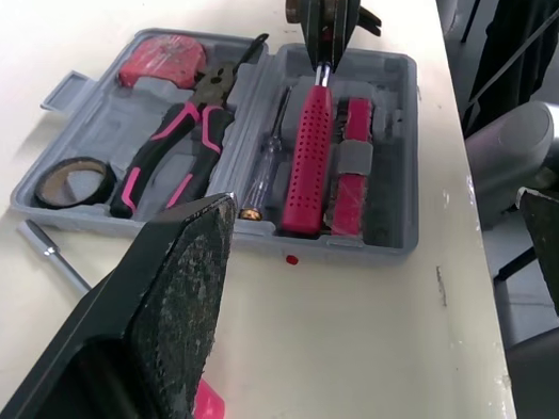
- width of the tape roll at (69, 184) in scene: 4.6 centimetres
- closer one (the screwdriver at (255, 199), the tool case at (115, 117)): The screwdriver
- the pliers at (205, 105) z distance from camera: 30.1 centimetres
